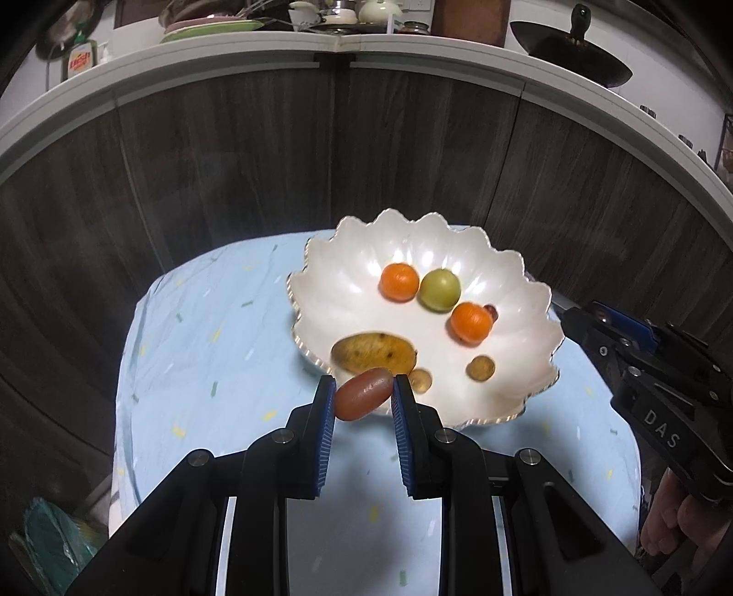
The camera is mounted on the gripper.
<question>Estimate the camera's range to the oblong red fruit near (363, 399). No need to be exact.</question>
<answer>11 cm</answer>
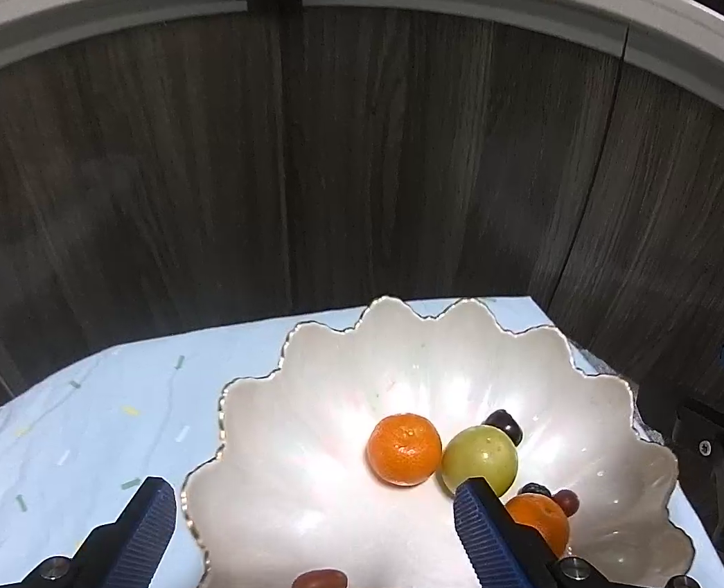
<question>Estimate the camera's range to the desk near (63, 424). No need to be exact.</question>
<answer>26 cm</answer>
